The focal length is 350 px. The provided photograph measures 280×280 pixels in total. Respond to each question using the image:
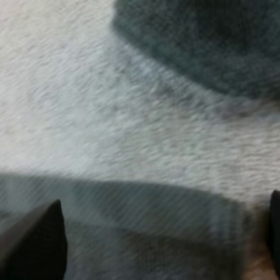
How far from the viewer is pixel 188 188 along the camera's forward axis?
0.133 m

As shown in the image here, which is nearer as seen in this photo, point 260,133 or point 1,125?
point 260,133

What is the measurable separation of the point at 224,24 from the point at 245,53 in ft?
0.036

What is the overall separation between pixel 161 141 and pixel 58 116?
5.0 centimetres

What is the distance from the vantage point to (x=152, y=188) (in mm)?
139

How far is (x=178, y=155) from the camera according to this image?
0.443 ft

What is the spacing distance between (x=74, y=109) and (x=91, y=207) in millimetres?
42

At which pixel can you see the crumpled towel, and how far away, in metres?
[232, 40], 0.110 metres

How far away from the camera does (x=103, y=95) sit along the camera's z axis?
148 millimetres

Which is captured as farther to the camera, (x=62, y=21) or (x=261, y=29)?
(x=62, y=21)

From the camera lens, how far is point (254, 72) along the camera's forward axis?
111 millimetres

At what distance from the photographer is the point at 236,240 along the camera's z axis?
125 millimetres

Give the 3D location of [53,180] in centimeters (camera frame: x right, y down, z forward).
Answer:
(-3.9, 1.8, 16.1)

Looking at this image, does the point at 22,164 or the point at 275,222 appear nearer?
the point at 275,222

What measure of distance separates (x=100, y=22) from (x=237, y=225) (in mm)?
96

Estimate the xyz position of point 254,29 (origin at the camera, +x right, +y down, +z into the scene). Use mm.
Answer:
(34, -33, 106)

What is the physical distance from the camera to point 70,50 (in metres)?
0.153

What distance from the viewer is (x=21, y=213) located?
169 mm
